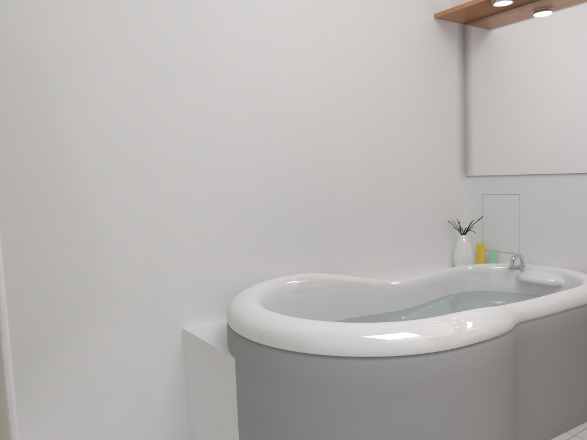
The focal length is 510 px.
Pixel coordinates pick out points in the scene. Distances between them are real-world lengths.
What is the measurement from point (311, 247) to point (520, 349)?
99cm

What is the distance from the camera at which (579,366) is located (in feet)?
6.91

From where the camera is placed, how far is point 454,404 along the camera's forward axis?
1.46 metres

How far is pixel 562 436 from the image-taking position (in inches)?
80.8

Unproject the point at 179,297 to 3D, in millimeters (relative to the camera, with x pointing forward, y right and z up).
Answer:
(2066, -460, -312)

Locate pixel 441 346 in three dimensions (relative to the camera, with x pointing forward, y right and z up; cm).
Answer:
(143, 41, -35)

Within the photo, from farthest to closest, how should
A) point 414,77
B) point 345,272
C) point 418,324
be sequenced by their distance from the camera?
point 414,77
point 345,272
point 418,324

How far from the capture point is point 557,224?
263 cm

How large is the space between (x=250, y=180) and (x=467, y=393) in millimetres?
1219

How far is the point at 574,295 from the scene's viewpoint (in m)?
2.09

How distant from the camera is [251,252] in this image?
2.24 m

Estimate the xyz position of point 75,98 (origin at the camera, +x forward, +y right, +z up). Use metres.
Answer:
(1.80, -0.77, 0.43)

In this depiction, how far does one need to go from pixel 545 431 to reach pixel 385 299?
0.81m

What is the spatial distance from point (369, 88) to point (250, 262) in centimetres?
108

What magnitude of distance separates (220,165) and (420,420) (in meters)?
1.25

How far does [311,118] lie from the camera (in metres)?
2.39

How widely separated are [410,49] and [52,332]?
219cm

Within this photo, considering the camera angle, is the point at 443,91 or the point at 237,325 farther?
the point at 443,91

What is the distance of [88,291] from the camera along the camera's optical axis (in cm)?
186

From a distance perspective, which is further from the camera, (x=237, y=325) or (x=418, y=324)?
(x=237, y=325)

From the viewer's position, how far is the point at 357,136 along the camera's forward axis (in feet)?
8.40

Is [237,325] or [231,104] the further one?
[231,104]

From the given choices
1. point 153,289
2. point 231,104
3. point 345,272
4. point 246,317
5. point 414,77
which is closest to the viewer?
point 246,317
